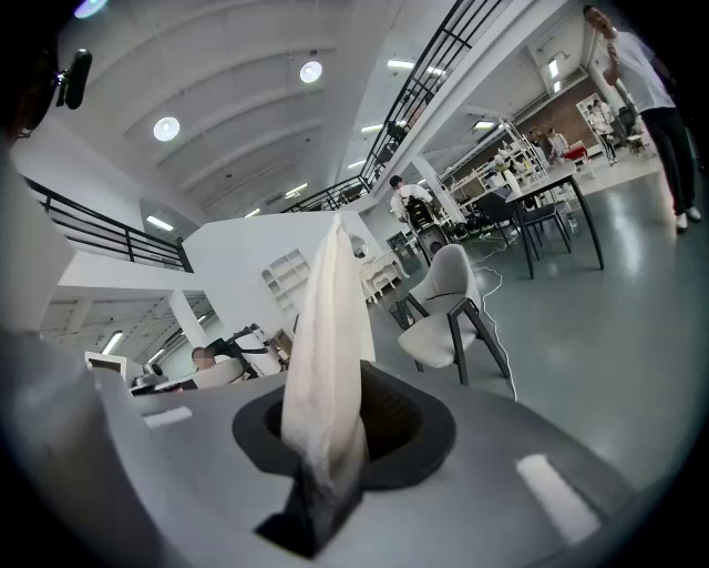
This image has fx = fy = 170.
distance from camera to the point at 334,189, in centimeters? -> Estimated at 589 cm.
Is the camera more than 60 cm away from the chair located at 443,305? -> Yep.
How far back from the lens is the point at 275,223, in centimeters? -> The point at 275,223 sits about 337 cm away.
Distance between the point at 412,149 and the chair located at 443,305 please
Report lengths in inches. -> Around 164 in.
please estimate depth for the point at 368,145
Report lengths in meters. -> The point at 368,145 sits about 6.78 m away.
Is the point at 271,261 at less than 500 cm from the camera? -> Yep.
